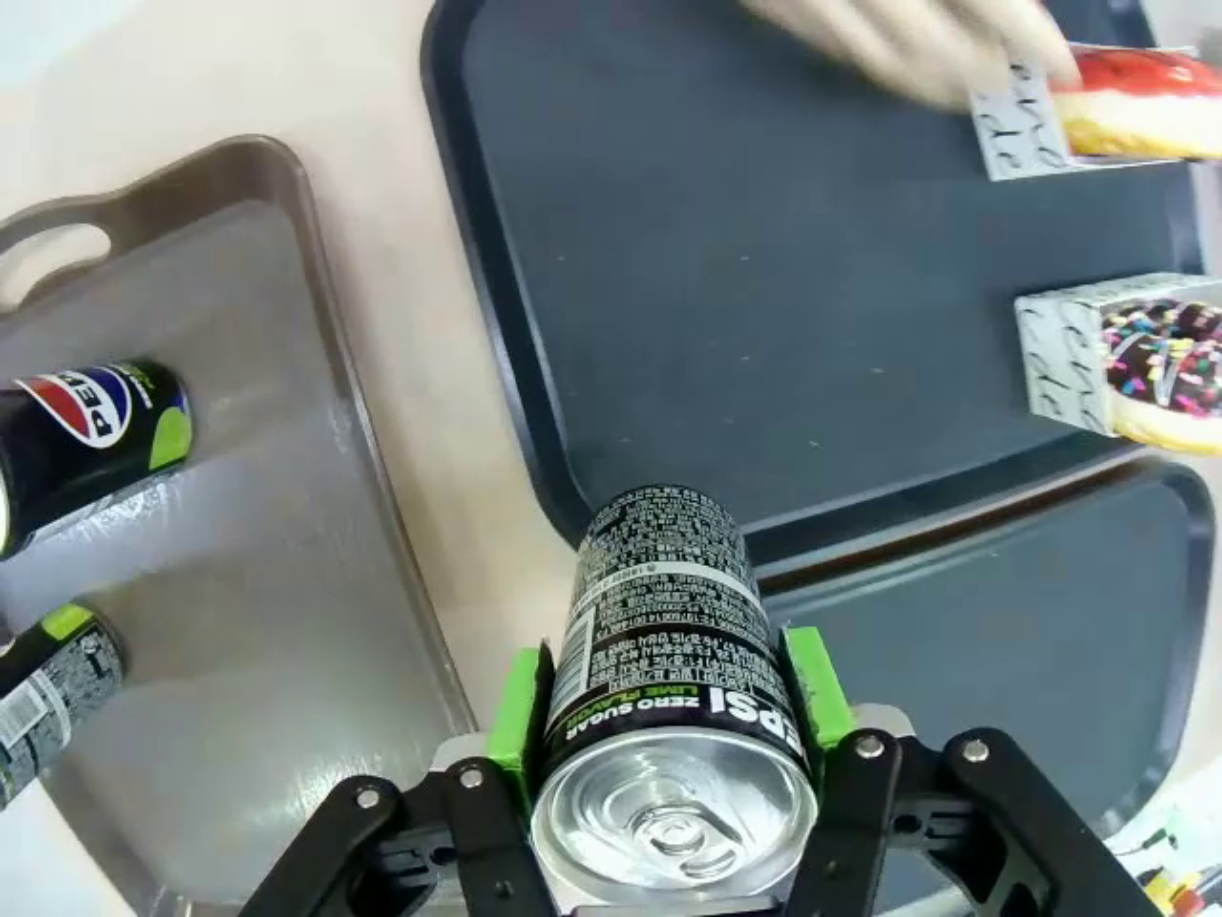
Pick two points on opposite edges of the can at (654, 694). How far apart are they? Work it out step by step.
Actual size ≈ 4.6 cm
Edge pixels: (551, 698), (799, 690)
Size in pixels = √((799 − 551)² + (698 − 690)²) = 248 px
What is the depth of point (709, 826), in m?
0.10
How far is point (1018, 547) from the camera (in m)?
0.29
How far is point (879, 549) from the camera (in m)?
0.28
